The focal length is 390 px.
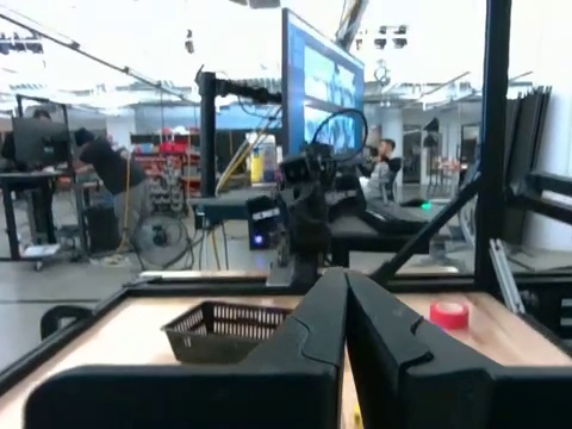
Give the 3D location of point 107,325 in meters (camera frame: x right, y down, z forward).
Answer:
(-0.290, 0.182, 0.644)

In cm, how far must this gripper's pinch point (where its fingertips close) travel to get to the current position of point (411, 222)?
89.2

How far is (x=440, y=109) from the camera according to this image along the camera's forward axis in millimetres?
4184

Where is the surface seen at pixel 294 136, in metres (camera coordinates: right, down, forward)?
(0.024, -0.201, 1.000)

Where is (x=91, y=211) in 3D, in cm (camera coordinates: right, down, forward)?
(-180.1, -2.7, 367.5)

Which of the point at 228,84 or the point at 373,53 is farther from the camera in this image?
the point at 373,53

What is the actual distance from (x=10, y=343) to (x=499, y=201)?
257.7cm

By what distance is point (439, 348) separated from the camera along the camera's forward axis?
6.1cm

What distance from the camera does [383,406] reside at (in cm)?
6.9

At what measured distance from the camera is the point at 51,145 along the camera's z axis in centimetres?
362.5

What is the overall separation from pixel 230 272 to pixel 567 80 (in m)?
3.890

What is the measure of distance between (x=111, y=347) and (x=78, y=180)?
141.06 inches

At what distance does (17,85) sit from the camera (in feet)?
14.267

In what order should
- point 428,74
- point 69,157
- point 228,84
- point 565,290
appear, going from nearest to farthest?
point 565,290, point 228,84, point 69,157, point 428,74

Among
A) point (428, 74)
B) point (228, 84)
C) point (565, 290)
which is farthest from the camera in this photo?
point (428, 74)

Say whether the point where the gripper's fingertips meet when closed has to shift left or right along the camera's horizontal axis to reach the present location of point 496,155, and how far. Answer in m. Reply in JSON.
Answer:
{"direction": "right", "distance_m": 0.365}

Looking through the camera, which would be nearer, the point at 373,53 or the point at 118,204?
the point at 118,204

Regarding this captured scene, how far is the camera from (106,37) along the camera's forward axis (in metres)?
4.028

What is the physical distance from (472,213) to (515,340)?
30.9 cm

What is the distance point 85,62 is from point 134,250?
2166 millimetres

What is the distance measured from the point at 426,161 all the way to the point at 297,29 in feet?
10.984

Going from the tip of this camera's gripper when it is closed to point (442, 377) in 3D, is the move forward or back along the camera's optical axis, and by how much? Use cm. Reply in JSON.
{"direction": "back", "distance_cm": 6.0}

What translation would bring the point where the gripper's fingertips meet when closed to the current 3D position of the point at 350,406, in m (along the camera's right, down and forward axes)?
(0.052, 0.181, 0.288)

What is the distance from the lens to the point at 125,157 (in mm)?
3515

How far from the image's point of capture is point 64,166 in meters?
3.728

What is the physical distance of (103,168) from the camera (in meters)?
3.445

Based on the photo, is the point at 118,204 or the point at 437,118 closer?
the point at 118,204
